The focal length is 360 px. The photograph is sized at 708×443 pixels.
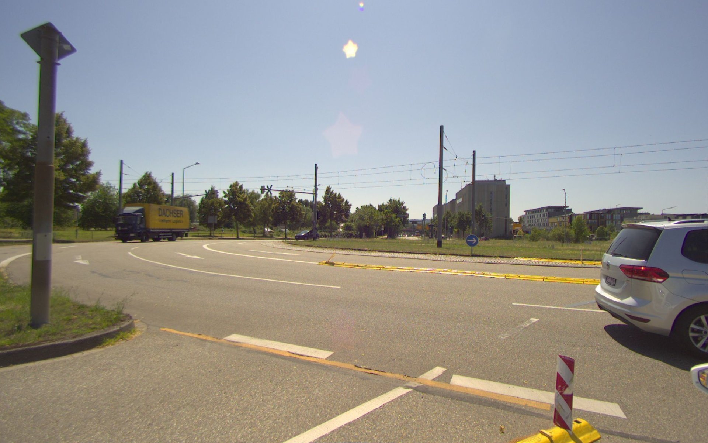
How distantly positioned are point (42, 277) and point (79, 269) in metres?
7.86

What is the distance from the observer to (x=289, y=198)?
6849 cm

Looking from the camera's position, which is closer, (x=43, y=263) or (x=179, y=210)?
(x=43, y=263)

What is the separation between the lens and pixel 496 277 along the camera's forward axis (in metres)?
10.3

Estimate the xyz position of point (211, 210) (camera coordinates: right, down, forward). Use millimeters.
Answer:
(-26082, -2344, 65071)

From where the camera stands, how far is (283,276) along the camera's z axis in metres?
9.80

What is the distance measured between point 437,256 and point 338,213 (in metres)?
61.2

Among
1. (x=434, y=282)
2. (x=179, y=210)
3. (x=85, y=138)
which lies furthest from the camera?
(x=179, y=210)

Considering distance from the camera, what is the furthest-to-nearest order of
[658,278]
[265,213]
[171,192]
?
[265,213]
[171,192]
[658,278]

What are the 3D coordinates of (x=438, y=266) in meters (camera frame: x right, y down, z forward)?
(2.71, 1.34, 11.93)

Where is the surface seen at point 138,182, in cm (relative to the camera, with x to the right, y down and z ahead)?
(-3350, -611, 5583)

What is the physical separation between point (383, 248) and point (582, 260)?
15.3 metres

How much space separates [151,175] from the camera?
5657 centimetres

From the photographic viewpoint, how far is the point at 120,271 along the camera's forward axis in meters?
10.7

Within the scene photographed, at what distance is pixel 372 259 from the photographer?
48.5 feet

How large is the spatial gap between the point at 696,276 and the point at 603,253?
949 millimetres

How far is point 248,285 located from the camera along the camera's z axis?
8.52 metres

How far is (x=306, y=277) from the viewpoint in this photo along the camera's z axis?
9.77m

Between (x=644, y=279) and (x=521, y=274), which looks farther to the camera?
(x=521, y=274)

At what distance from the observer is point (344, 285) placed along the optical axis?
8544 millimetres

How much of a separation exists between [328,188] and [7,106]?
4866cm

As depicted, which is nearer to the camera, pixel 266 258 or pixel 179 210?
pixel 266 258

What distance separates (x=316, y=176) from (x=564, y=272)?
38946 millimetres
